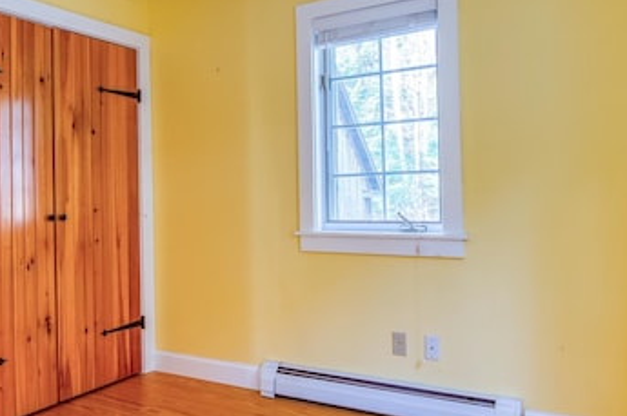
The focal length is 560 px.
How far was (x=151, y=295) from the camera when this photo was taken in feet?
11.5

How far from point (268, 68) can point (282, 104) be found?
234mm

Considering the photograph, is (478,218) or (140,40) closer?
(478,218)

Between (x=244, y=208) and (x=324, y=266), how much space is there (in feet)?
1.95

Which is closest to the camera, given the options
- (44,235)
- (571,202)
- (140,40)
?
(571,202)

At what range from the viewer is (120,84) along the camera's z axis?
10.7ft

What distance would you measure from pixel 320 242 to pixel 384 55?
102 cm

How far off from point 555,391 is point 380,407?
30.9 inches

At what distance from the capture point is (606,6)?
91.2 inches

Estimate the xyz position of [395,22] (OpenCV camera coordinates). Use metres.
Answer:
(0.40, -0.92, 2.76)

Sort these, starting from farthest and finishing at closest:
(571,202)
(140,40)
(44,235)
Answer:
1. (140,40)
2. (44,235)
3. (571,202)

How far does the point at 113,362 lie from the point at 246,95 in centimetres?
175

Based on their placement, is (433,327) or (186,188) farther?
(186,188)

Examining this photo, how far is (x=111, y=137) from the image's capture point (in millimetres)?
3214

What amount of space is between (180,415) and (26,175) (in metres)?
1.43

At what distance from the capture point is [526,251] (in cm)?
250

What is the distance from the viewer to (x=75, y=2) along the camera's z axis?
9.82 feet

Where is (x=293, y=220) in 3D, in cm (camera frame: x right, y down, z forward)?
(-12, 6, 307)

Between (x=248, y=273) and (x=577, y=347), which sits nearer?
(x=577, y=347)

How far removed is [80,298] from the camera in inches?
121

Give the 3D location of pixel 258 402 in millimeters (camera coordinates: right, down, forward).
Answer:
(-298, 1021, 3001)

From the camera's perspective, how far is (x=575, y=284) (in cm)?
242

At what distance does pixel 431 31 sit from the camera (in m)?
2.70
